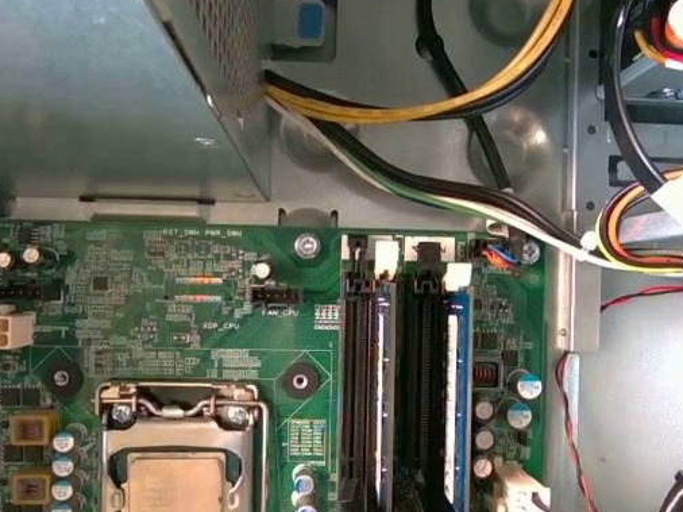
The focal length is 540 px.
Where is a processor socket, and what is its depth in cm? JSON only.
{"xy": [178, 501], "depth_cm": 16.5}
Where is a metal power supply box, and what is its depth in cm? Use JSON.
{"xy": [65, 81], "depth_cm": 7.3}
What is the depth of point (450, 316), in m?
0.158
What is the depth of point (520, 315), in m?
0.178
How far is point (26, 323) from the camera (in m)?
0.163
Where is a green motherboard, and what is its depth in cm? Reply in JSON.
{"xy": [158, 297], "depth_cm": 17.0}
